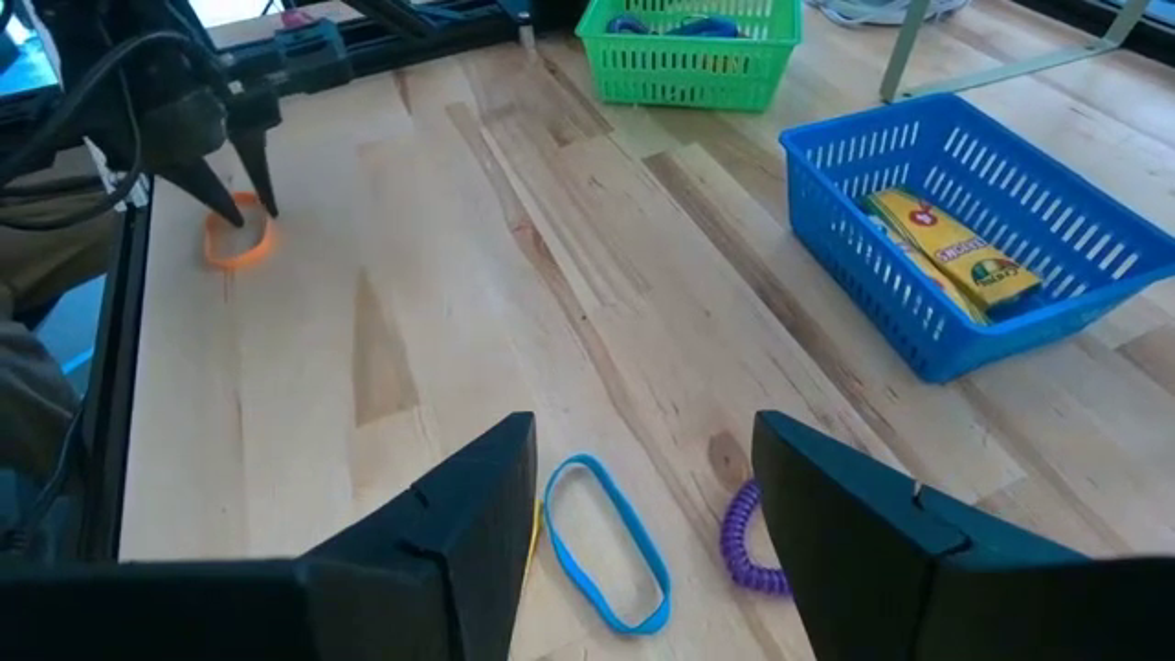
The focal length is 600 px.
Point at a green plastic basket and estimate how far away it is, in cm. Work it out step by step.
Pixel: (700, 72)
Opposite edges: (588, 56), (788, 56)
Size in the image = 788 - 588 = 200 px
True size: about 13.8 cm
Depth = focal length * true size / size in the image = 600 * 13.8 / 200 = 41.4 cm
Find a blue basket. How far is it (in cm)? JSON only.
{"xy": [924, 145], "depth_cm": 34.6}
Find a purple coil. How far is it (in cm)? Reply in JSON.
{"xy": [764, 579], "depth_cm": 21.9}
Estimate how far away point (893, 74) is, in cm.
41.8
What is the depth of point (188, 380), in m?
0.302
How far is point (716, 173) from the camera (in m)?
0.392
